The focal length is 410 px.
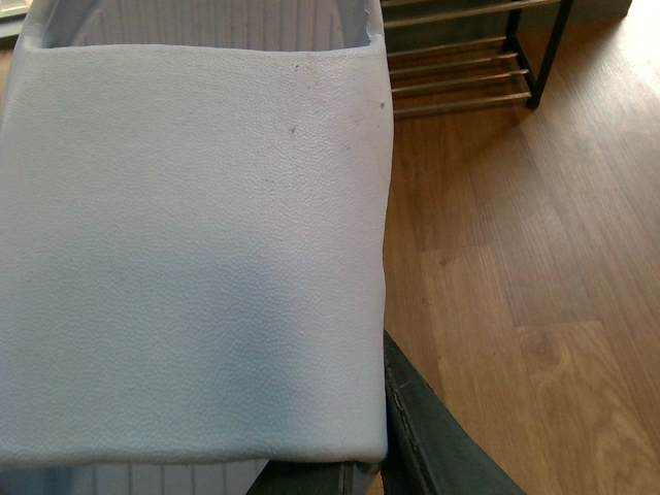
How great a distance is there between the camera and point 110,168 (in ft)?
0.222

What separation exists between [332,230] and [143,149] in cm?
3.5

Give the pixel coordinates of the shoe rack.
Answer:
(454, 79)

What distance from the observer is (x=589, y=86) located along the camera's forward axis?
2.378 ft

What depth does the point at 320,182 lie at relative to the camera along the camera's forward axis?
0.069m

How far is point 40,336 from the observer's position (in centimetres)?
6.1

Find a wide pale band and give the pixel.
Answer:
(197, 258)

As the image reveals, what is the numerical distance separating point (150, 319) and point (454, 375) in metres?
0.492

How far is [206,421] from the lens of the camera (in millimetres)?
59

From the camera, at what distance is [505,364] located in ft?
1.631

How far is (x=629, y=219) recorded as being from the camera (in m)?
0.573

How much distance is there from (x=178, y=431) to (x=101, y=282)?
1.00 inches

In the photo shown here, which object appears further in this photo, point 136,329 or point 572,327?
point 572,327

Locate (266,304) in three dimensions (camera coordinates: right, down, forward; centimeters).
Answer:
(-1.0, 0.8, 6.3)

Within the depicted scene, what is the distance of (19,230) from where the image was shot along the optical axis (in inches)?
2.56

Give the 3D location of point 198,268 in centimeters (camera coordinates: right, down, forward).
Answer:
(-2.0, 0.3, 6.4)

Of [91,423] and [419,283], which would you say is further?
[419,283]

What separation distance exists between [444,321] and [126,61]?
514 millimetres

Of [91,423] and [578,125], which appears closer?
[91,423]
